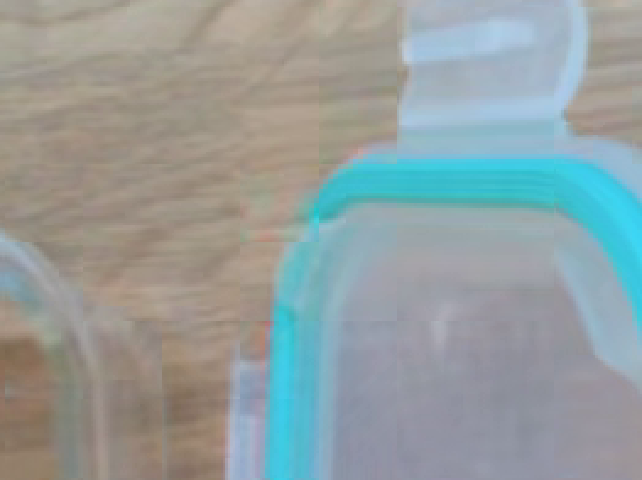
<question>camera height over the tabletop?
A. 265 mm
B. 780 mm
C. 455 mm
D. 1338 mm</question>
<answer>A</answer>
